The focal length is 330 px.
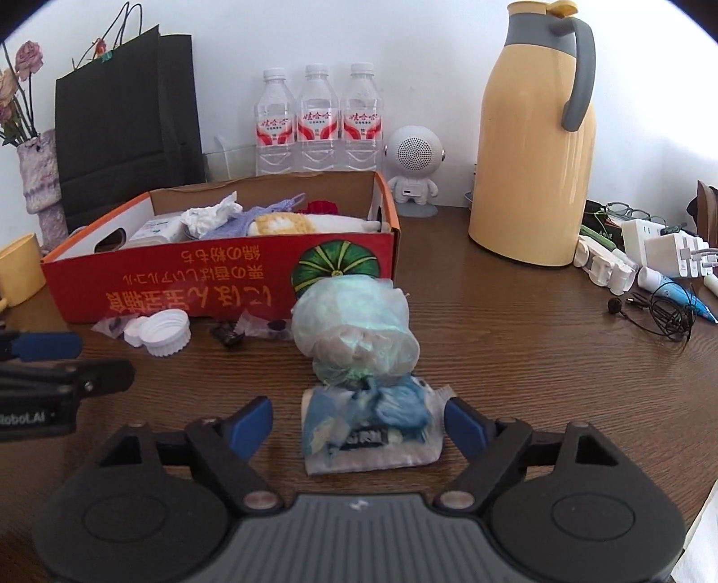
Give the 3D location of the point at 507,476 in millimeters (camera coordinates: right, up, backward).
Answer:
(34, -36, -67)

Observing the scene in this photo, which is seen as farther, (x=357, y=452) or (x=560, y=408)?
(x=560, y=408)

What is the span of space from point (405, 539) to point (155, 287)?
0.247 m

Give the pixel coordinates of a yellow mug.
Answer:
[18, 269]

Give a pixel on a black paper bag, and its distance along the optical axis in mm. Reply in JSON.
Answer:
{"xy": [121, 117], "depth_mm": 319}

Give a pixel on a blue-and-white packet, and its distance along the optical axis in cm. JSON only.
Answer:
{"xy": [370, 426], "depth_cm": 12.7}

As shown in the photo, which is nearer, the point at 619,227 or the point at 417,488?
the point at 417,488

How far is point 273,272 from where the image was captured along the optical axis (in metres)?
0.216

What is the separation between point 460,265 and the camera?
0.330 meters

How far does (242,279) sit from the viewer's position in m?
0.219

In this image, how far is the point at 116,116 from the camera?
0.318m

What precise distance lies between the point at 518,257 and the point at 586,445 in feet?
1.006

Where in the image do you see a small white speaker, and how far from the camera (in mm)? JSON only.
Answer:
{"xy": [414, 173], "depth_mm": 436}

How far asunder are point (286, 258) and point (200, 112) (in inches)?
17.08

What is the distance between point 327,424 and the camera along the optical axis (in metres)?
0.127

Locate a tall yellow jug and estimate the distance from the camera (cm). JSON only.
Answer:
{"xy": [536, 135], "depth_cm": 26.3}

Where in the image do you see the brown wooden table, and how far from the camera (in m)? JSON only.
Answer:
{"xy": [516, 341], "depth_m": 0.230}

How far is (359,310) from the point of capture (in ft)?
0.537

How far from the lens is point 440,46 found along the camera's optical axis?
36.9cm

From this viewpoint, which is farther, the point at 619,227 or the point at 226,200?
the point at 619,227

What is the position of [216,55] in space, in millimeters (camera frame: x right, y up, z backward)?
(-231, 430, -366)

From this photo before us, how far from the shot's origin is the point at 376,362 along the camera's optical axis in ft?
0.534

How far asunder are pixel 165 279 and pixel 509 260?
0.340 meters
